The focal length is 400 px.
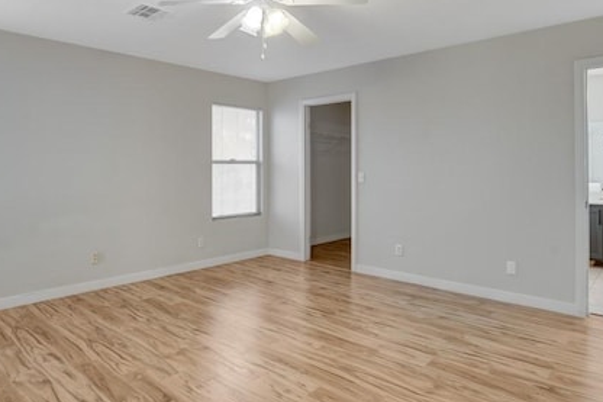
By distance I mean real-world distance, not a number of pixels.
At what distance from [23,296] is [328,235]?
190 inches

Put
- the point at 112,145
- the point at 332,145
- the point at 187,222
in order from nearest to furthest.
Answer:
the point at 112,145
the point at 187,222
the point at 332,145

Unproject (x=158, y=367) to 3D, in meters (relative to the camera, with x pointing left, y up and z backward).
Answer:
(0.95, -1.09, -2.60)

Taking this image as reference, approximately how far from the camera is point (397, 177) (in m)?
4.83

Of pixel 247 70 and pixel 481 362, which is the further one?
pixel 247 70

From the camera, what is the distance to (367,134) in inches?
198

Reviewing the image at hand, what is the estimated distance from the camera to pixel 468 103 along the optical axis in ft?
14.2

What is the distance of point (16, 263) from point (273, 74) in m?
3.80

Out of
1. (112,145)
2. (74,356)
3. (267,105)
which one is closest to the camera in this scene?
(74,356)

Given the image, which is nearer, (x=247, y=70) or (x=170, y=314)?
(x=170, y=314)

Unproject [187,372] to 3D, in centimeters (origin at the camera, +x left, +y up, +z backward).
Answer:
(74, -110, -257)

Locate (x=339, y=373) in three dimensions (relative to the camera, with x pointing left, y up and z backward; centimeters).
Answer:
(-23, -109, -264)

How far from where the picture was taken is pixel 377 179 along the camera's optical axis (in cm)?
499

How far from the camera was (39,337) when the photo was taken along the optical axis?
9.74 feet

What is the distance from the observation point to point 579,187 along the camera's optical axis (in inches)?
149

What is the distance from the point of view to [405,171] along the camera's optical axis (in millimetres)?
4774

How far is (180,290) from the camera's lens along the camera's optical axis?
4.25 metres

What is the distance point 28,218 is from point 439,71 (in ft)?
14.7

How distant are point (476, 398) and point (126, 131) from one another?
13.2 ft

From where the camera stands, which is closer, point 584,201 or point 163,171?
point 584,201

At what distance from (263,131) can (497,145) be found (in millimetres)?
3147

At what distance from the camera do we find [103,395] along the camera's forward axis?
226cm

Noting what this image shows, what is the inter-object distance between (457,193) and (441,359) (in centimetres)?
204
